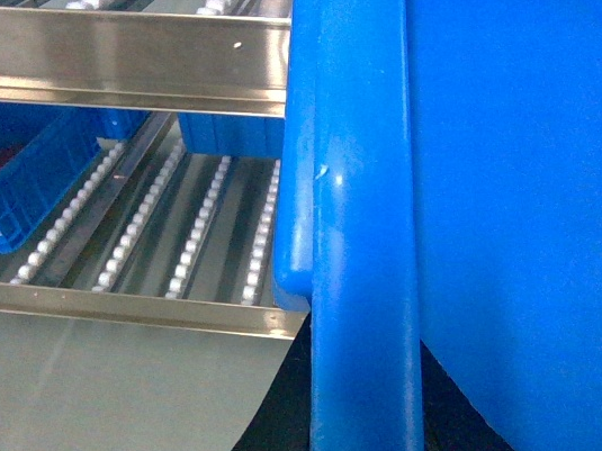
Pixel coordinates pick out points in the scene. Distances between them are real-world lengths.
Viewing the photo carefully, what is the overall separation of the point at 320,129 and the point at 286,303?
3.2 centimetres

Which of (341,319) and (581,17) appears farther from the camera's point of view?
(581,17)

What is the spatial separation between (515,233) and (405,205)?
0.182 meters

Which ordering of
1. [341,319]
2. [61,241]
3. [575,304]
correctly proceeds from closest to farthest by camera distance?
1. [341,319]
2. [575,304]
3. [61,241]

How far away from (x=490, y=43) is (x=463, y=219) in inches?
4.23

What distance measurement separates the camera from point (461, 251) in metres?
0.224

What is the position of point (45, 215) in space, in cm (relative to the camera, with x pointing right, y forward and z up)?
(-56.4, 101.4, 2.3)

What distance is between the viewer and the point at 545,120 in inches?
9.84

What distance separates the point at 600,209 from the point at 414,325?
0.213m

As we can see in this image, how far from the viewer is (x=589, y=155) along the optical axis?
0.239 m

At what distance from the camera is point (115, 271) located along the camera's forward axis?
0.989 meters

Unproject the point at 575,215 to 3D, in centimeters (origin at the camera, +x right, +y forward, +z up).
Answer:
(13.9, 22.8, 0.5)

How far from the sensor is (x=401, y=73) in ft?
0.250

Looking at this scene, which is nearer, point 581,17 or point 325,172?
point 325,172

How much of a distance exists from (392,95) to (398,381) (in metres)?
0.045

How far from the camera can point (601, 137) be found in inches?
9.57

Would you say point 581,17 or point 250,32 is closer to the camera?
point 581,17

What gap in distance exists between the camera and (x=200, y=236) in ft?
3.395

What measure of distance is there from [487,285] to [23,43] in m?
0.499

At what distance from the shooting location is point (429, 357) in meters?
0.084

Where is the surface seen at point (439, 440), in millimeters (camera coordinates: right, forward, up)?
(21, 69, -33)

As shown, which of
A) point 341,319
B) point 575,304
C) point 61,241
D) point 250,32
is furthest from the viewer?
point 61,241

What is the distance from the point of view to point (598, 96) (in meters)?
0.252
